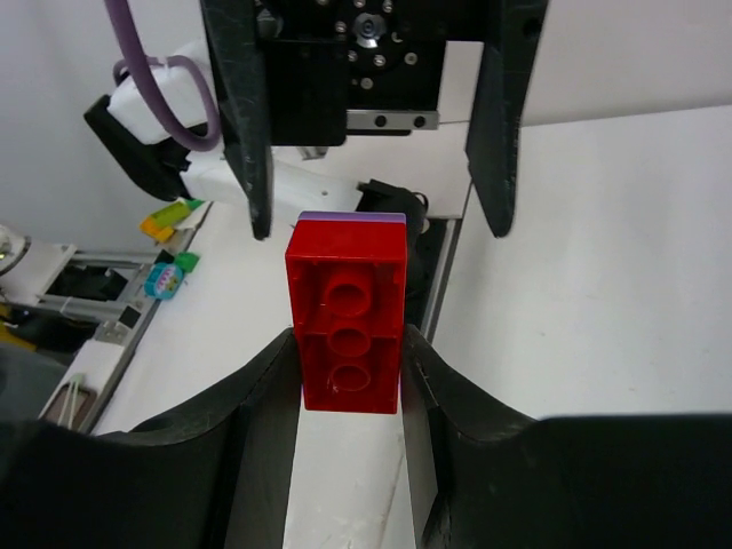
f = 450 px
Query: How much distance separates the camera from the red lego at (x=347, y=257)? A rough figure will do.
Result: 5 inches.
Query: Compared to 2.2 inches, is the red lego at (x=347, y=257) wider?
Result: No.
